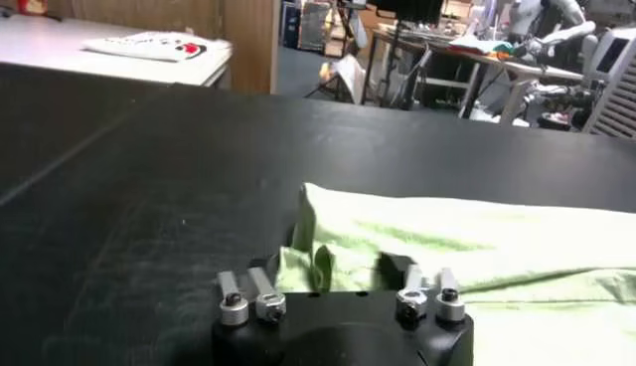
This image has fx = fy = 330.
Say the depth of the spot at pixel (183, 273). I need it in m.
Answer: Around 0.210m.
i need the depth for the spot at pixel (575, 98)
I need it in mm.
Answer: It's roughly 1445mm from the lens.
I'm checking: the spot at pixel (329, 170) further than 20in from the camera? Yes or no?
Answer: No
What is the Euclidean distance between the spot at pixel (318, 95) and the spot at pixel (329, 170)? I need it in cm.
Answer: I get 328.4cm.
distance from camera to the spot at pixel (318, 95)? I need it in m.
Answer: Roughly 3.508m.
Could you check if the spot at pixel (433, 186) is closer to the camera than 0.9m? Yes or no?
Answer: Yes
